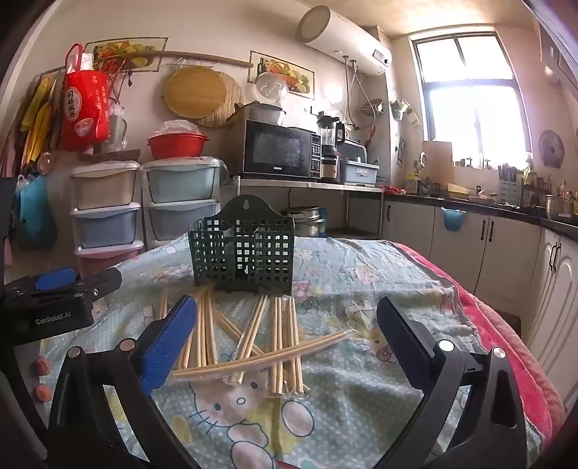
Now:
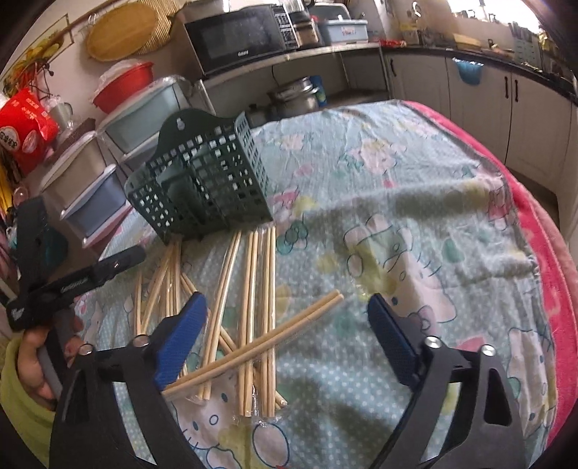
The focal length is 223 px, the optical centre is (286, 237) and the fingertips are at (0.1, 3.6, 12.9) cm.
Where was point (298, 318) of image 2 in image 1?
[317, 340]
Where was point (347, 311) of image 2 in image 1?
[347, 343]
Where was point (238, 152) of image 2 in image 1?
[288, 241]
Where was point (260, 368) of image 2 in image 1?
[289, 365]
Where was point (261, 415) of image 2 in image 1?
[290, 393]
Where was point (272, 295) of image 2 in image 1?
[296, 331]
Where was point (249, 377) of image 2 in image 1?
[280, 369]
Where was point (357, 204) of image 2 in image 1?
[353, 294]
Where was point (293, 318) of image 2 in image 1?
[314, 340]
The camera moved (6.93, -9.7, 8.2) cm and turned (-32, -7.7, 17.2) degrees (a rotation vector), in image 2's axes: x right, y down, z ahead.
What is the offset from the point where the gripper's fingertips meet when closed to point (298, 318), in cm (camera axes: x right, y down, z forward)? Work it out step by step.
Same point in image 1: (317, 340)
Lens distortion: small
Without the rotation = (317, 340) rotated by (32, 7.7, -17.2) degrees = (355, 194)
Parallax in y = 194 − 318 = -124 px
Pixels from centre = 194 − 237 = -43 px
Depth = (focal length × move down − pixels from centre × move ahead) / parallax = (223 × (-9.7) − (-43) × 8.2) / (-124) = (-2163.1 − (-352.6)) / (-124) = -1810.5 / (-124) = 14.6 cm
Right of the camera ≈ 0.8 cm
Down from the camera ≈ 5.6 cm
From the fingertips = (right, down, depth) − fingertips = (0.8, 5.6, 14.6) − (0.1, 3.6, 12.9) = (0.7, 2.0, 1.7) cm
Would closing now pinch that exact spot? no
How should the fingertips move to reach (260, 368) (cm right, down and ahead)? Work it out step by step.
Same point in image 1: (289, 365)
Lens distortion: large, but it has little effect on this depth
Without the rotation = (289, 365) rotated by (32, 7.7, -17.2) degrees = (333, 221)
Parallax in y = 221 − 368 = -147 px
Pixels from centre = 221 − 237 = -16 px
Depth = (focal length × move down − pixels from centre × move ahead) / parallax = (223 × (-9.7) − (-16) × 8.2) / (-147) = (-2163.1 − (-131.2)) / (-147) = -2031.9 / (-147) = 13.8 cm
Right of the camera ≈ -1.9 cm
Down from the camera ≈ 9.4 cm
From the fingertips = (right, down, depth) − fingertips = (-1.9, 9.4, 13.8) − (0.1, 3.6, 12.9) = (-2.0, 5.8, 0.9) cm
Would closing now pinch that exact spot? no
